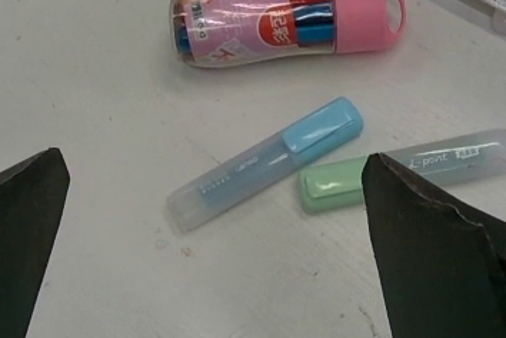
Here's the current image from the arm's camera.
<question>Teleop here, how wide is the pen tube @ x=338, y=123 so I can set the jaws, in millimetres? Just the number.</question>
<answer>24</answer>
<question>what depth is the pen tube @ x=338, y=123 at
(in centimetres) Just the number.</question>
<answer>31.0</answer>
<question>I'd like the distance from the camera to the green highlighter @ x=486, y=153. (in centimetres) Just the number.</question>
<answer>29.5</answer>
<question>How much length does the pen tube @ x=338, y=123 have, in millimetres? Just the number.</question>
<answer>117</answer>
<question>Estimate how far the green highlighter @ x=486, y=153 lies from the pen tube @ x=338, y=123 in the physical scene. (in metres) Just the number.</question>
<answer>0.079</answer>
